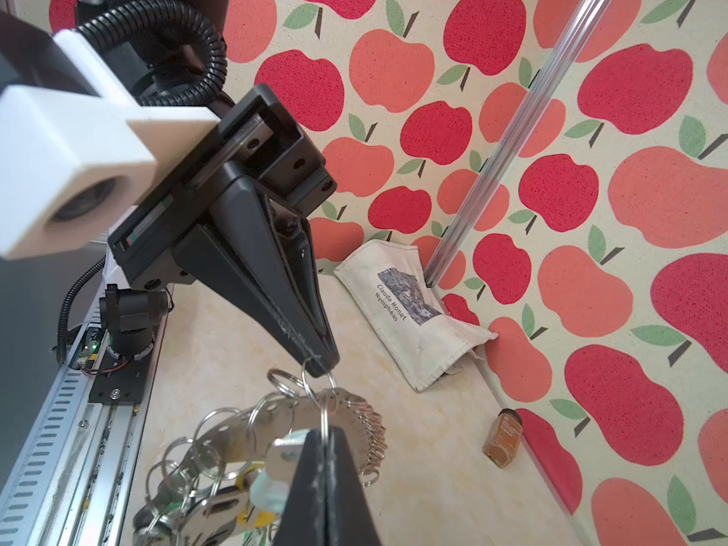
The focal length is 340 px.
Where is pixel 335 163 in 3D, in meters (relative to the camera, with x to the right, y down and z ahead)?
(-0.070, -0.245, 0.785)

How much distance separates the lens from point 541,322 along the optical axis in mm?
788

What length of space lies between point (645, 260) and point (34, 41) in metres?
0.794

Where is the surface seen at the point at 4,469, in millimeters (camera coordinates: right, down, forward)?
(-434, 223, 369)

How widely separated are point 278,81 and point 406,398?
0.649 metres

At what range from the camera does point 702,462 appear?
561mm

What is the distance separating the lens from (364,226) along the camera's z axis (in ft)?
3.041

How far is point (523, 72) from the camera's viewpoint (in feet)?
2.598

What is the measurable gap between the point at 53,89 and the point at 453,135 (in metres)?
0.868

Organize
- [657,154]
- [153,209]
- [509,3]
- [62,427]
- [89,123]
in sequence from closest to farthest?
[89,123] < [153,209] < [62,427] < [657,154] < [509,3]

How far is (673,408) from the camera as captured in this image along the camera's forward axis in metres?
0.592

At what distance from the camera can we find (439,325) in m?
0.776

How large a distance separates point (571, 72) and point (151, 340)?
3.246 ft

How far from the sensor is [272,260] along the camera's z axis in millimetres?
135

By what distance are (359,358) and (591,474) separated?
45.0 cm

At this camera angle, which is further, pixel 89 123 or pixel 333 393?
pixel 333 393

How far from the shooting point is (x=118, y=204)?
0.284ft

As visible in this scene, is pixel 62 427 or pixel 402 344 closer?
pixel 62 427

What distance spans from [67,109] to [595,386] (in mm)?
819

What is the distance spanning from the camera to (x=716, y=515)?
21.42 inches

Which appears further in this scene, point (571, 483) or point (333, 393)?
point (571, 483)

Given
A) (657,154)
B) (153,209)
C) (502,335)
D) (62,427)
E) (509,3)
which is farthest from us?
(502,335)

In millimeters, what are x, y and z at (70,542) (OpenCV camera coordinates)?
(-332, 285, 357)
